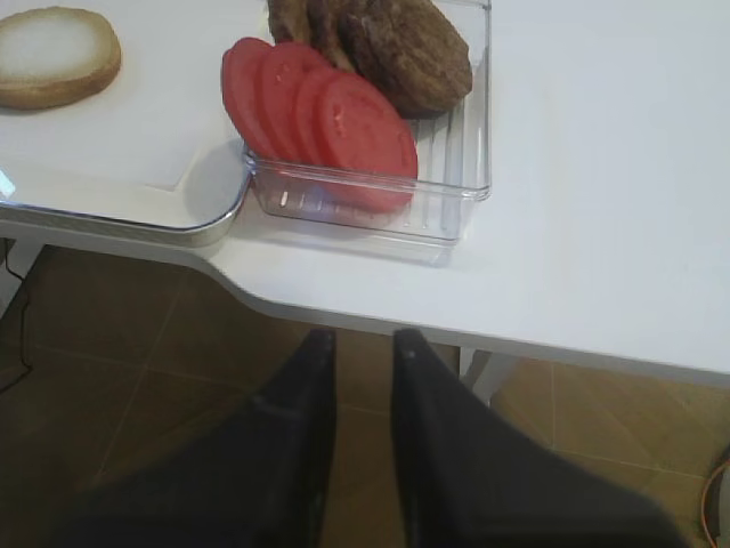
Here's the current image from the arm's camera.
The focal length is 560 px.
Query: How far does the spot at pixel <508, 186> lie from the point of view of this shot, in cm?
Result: It's roughly 36.7cm from the lens.
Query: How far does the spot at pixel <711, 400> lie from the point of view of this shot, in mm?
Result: It's about 1140mm away.
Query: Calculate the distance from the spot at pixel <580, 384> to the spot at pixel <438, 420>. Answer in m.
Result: My estimate is 1.161m.
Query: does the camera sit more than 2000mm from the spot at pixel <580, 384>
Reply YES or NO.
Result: NO
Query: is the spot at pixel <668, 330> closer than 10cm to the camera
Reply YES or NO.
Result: NO
